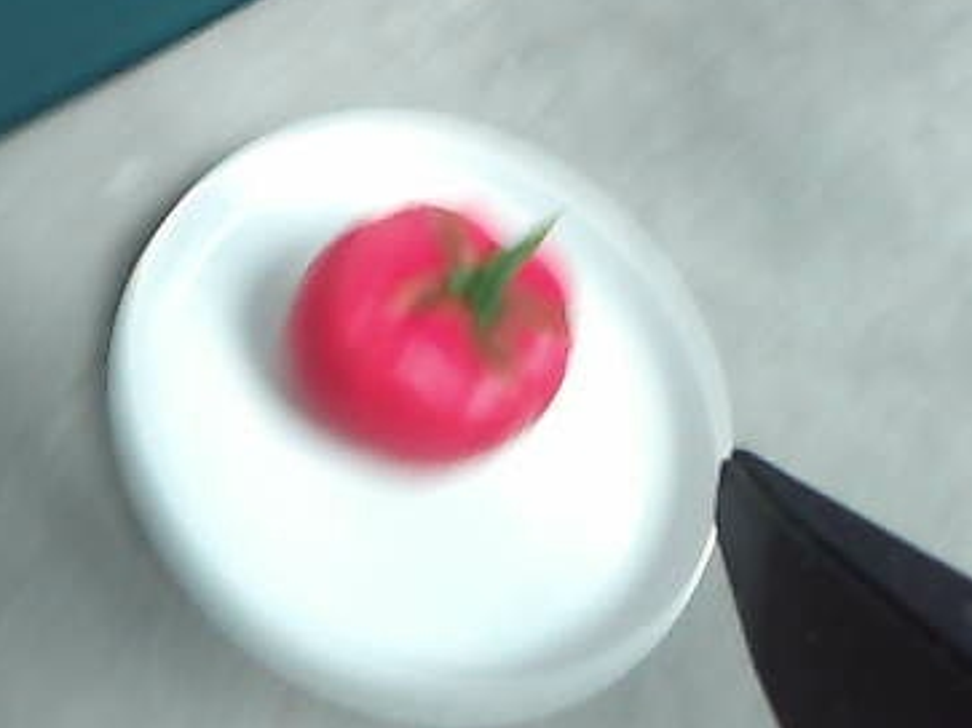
Hey, how wide's the tomato? Use inches.

3.1 in.

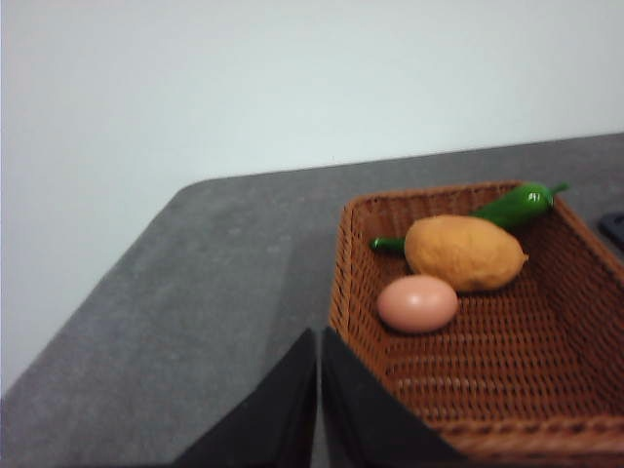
Hey, how wide's the egg? Use inches.

1.6 in.

